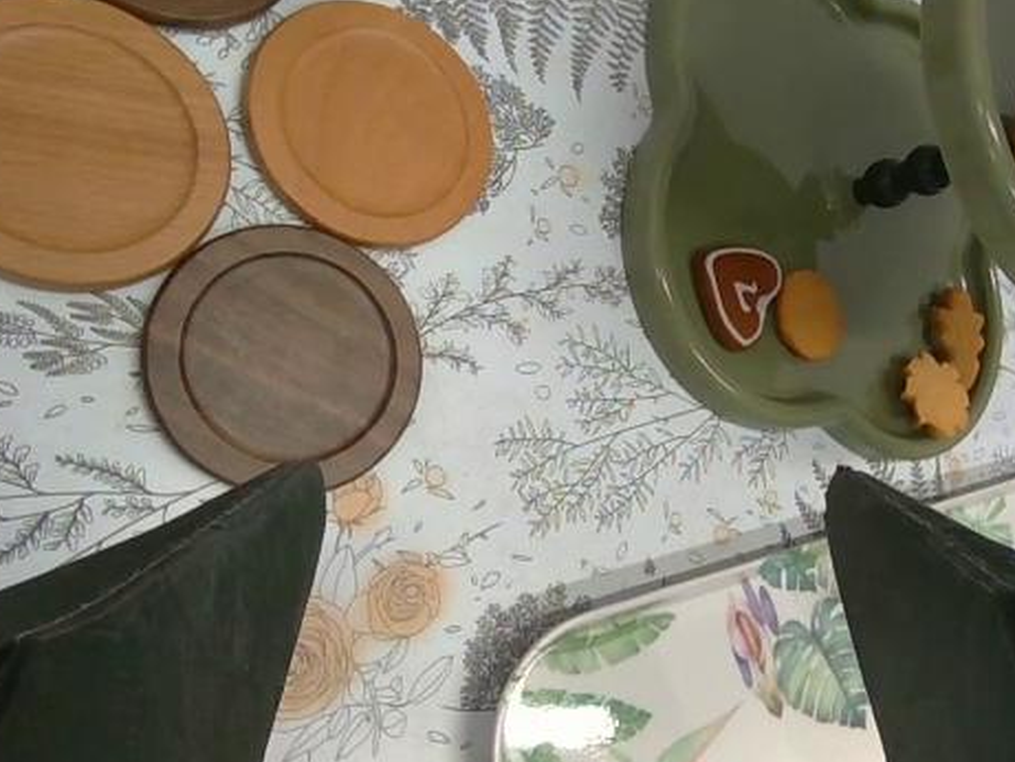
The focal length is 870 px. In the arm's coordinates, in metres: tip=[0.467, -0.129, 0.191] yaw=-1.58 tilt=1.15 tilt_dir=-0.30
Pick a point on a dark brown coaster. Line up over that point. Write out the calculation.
Dark brown coaster: at (280, 357)
Going straight down, the gripper lands at: (304, 511)
Offset right in the image ~ -0.013 m
Offset up in the image ~ 0.050 m
Image right, in the arm's axes = (cos(yaw), sin(yaw)) = (cos(-1.58), sin(-1.58)) = (-0.009, -1.000)
Image up, in the arm's axes = (-sin(yaw), cos(yaw)) = (1.000, -0.009)
Move = offset right * image right + offset up * image up = -0.013 * (-0.009, -1.000) + 0.050 * (1.000, -0.009) = (0.050, 0.013) m
Target = tip + move = (0.467, -0.129) + (0.050, 0.013) = (0.517, -0.116) m
Length of the move = sqrt(0.050**2 + 0.013**2) = 0.052 m
Lined up already (within 0.02 m)? 0.052 >= 0.02, so no
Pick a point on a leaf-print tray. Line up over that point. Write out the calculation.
Leaf-print tray: at (685, 747)
Going straight down, the gripper lands at: (304, 511)
Offset right in the image ~ 0.159 m
Offset up in the image ~ -0.092 m
Image right, in the arm's axes = (cos(yaw), sin(yaw)) = (cos(-1.58), sin(-1.58)) = (-0.009, -1.000)
Image up, in the arm's axes = (-sin(yaw), cos(yaw)) = (1.000, -0.009)
Move = offset right * image right + offset up * image up = 0.159 * (-0.009, -1.000) + (-0.092) * (1.000, -0.009) = (-0.093, -0.158) m
Target = tip + move = (0.467, -0.129) + (-0.093, -0.158) = (0.374, -0.287) m
Length of the move = sqrt((-0.093)**2 + (-0.158)**2) = 0.183 m
Lined up already (within 0.02 m)? 0.183 >= 0.02, so no
